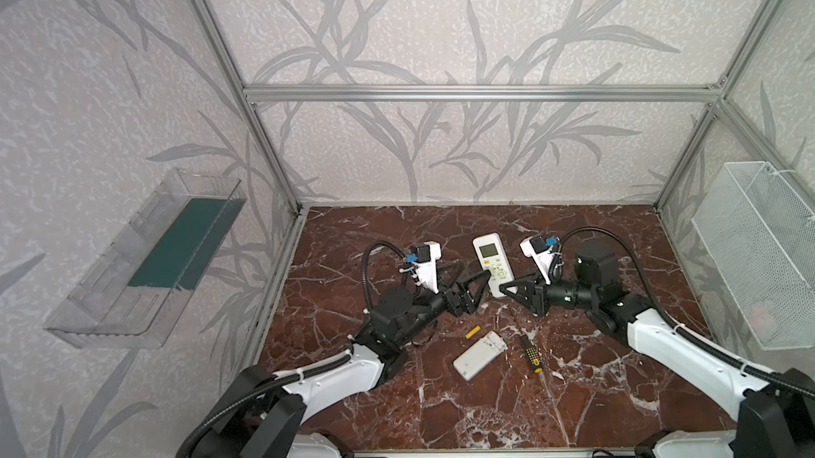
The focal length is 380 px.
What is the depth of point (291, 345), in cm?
94.3
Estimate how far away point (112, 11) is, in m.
0.635
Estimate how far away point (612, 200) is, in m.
1.298
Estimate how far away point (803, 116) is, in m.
0.773
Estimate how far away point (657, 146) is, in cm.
113.5
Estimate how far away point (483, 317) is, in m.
0.994
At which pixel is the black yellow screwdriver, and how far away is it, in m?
(534, 358), 0.896 m
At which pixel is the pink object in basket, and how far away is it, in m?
(764, 324), 0.747 m
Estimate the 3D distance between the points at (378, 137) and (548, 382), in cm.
78.6
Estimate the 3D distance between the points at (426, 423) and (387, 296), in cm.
36.4
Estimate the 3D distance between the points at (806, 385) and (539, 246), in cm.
40.3
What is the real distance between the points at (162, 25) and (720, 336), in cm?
144.6
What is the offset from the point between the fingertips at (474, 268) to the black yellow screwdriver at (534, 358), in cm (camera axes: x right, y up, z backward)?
14.4, -21.9, -12.0
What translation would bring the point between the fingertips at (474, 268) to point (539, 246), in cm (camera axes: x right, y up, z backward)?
11.7, 4.5, 6.1
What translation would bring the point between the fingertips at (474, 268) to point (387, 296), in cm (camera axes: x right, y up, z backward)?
-15.0, -3.5, 14.2
